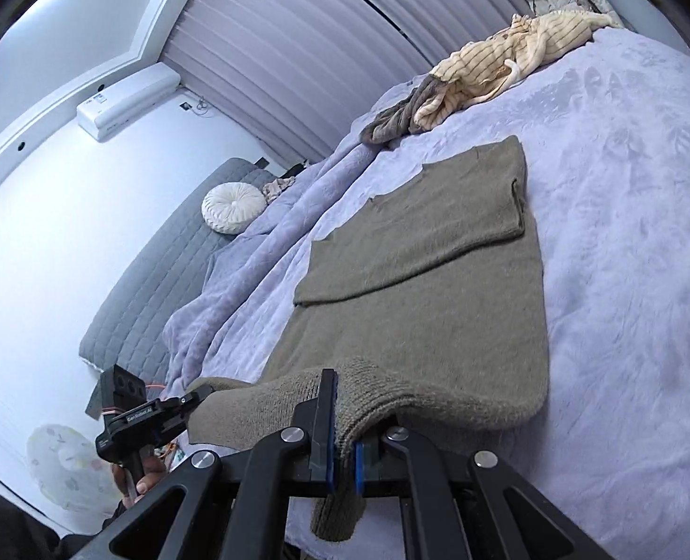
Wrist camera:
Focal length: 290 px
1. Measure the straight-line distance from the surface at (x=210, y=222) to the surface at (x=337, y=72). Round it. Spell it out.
One hundred twenty-eight centimetres
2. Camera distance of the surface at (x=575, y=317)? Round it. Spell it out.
Fourteen centimetres
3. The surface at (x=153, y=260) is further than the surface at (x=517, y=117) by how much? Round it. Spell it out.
Ninety centimetres
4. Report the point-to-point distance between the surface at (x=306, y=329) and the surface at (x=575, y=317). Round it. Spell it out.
Thirty-six centimetres
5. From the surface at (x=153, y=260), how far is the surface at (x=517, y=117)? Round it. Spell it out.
One hundred fifty-five centimetres
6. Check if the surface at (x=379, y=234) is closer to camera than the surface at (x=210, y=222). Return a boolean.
True
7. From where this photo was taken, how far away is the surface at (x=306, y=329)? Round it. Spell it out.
Forty-four centimetres
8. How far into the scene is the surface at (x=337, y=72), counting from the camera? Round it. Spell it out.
One hundred fifty-seven centimetres
